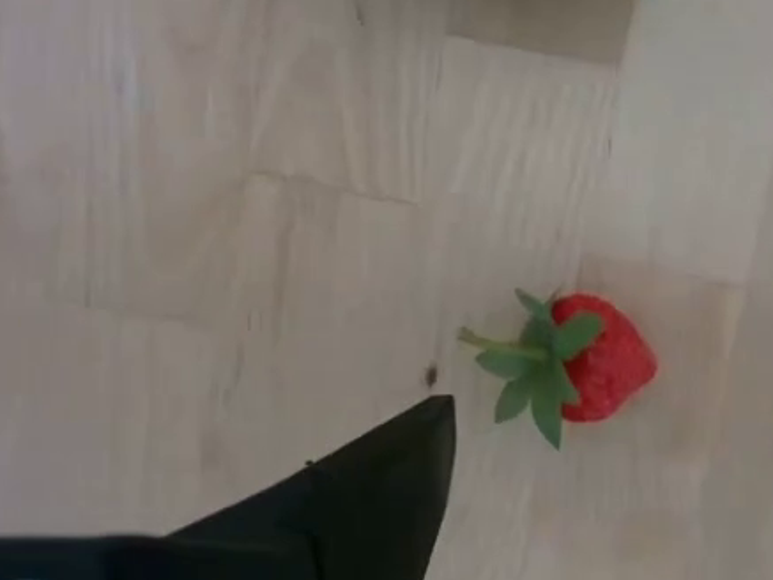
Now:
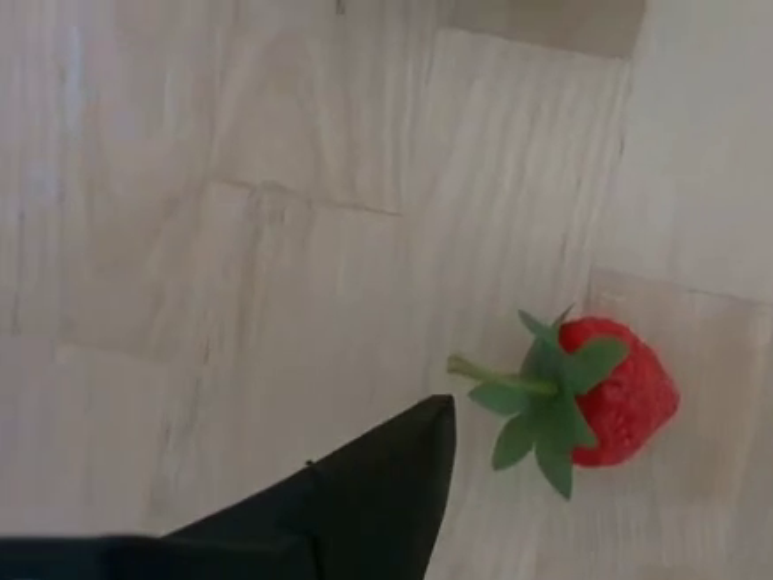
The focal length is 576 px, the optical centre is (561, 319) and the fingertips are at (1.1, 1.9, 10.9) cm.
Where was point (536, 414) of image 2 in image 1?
[531, 376]
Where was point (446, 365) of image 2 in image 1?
[455, 334]
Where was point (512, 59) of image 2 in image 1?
[512, 65]
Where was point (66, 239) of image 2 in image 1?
[127, 224]
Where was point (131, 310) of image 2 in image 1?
[183, 288]
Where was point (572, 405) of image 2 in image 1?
[560, 369]
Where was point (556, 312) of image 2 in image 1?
[549, 290]
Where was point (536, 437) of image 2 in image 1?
[531, 396]
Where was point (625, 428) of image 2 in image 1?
[606, 389]
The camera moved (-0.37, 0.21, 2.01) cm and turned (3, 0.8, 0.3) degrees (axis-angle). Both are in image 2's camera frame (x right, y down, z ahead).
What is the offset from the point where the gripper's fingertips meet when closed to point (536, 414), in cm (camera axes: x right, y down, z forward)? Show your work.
Match in image 1: (531, 376)
Lens distortion: small, but the point shifts too little to triangulate reliably
Estimated depth ≈ 11.6 cm
Right of the camera = (x − centre x) × depth / focal length = (536 − 561) × 11.6 / 576 = -0.5 cm
Down from the camera = (y − centre y) × depth / focal length = (414 − 319) × 11.6 / 576 = 1.9 cm
Offset = (right, down, depth) − fingertips = (-0.5, 1.9, 11.6) − (1.1, 1.9, 10.9) = (-1.6, 0.0, 0.7) cm
Between the fingers? maybe
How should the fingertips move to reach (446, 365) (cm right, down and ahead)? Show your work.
Match in image 1: (455, 334)
Lens distortion: small
Without the rotation = (455, 334) rotated by (-3, -0.8, -0.3) degrees = (447, 365)
Disparity in x = 447 − 446 = 1 px, too small to triangulate
Estimated depth ≈ 13.8 cm
Right of the camera = (x − centre x) × depth / focal length = (446 − 561) × 13.8 / 576 = -2.8 cm
Down from the camera = (y − centre y) × depth / focal length = (365 − 319) × 13.8 / 576 = 1.1 cm
Offset = (right, down, depth) − fingertips = (-2.8, 1.1, 13.8) − (1.1, 1.9, 10.9) = (-3.9, -0.8, 2.9) cm
Between the fingers? no
